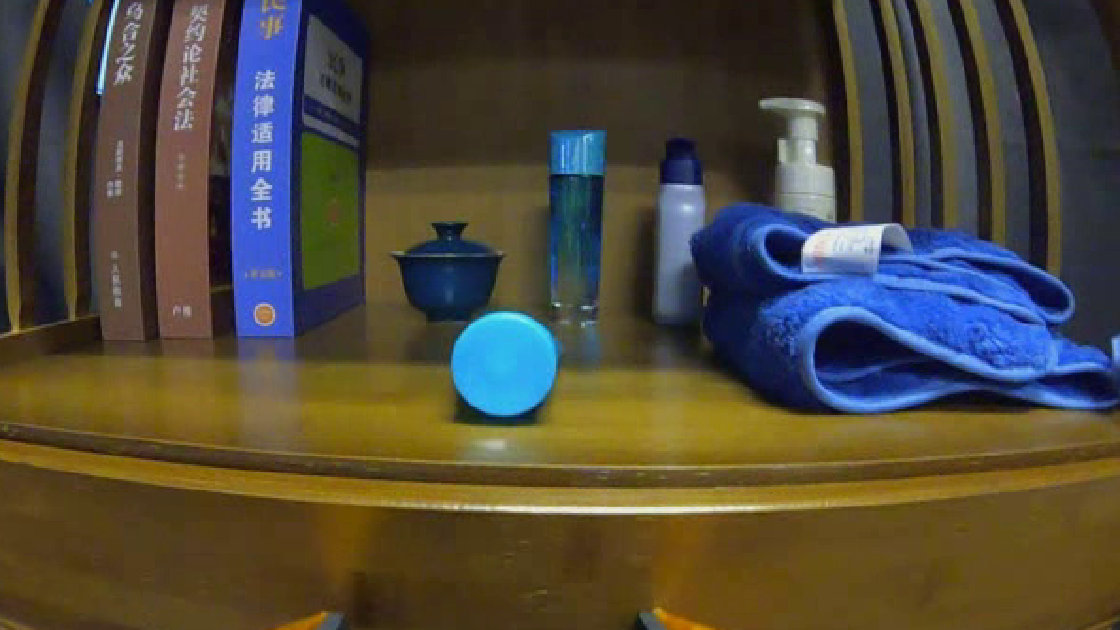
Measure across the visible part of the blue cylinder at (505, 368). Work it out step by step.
Real span: about 3.2 cm
Edge pixels: (449, 368), (557, 368)
Span in pixels = 557 - 449 = 108 px
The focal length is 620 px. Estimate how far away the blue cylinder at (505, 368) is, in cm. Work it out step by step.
Distance = focal length * real span / span in pixels = 620 * 3.2 / 108 = 18.4 cm
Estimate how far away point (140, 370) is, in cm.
24.4
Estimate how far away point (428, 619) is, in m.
0.140
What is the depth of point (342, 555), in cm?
13.7
